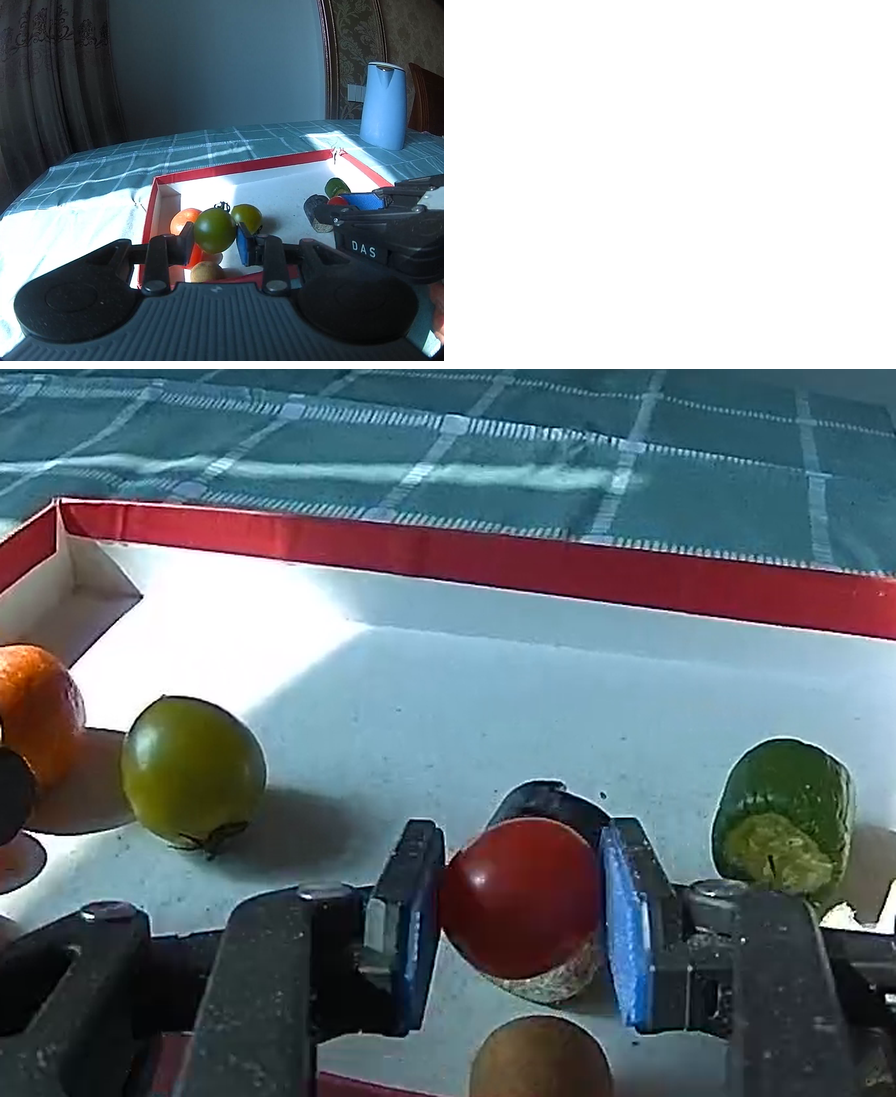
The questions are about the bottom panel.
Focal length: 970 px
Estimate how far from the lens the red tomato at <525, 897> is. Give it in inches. Roughly 4.9 in from the viewpoint.
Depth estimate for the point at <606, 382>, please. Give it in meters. Around 0.553 m.
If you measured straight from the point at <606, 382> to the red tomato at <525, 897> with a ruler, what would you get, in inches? They're about 19.4 in apart.
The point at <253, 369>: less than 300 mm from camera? no
